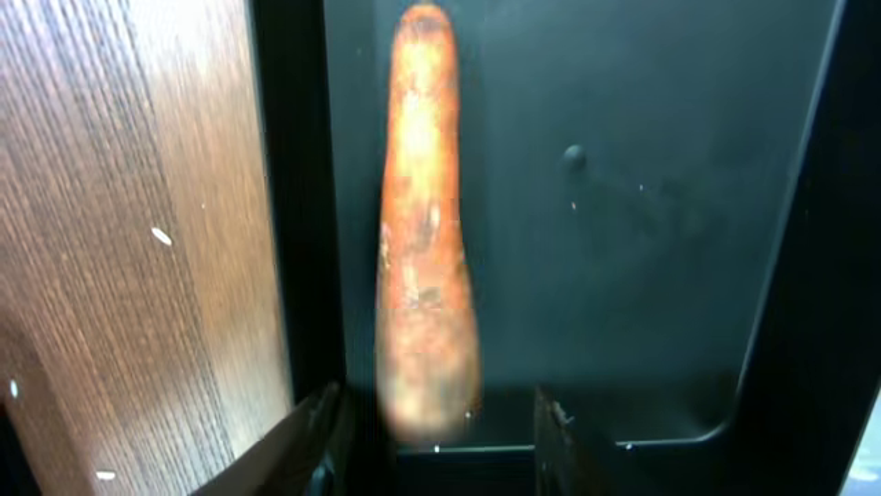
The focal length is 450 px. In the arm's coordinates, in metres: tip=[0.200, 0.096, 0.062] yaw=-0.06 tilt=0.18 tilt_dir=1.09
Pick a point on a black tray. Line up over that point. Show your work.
Black tray: pixel (661, 207)
Going straight down, the gripper lands at: (424, 283)
Error right in the picture ~ 0.087 m
Error up in the picture ~ 0.029 m
Picture right, in the arm's axes = (cos(yaw), sin(yaw)) = (cos(-0.06), sin(-0.06)) = (0.998, -0.060)
Picture up, in the arm's axes = (-sin(yaw), cos(yaw)) = (0.060, 0.998)
Move = error right * picture right + error up * picture up = 0.087 * (0.998, -0.060) + 0.029 * (0.060, 0.998) = (0.089, 0.024) m
New position = tip + move = (0.200, 0.096) + (0.089, 0.024) = (0.289, 0.120) m
Length of the move = sqrt(0.089**2 + 0.024**2) = 0.092 m
Lined up to begin with (within 0.02 m)? 0.092 >= 0.02, so no
